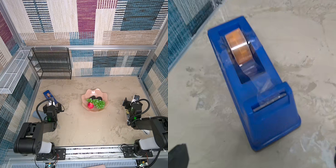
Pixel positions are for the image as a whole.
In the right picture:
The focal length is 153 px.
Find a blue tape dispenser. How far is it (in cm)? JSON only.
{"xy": [255, 88], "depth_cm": 16.1}
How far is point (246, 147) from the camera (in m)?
0.17
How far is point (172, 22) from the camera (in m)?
0.35
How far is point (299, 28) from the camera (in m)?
0.30
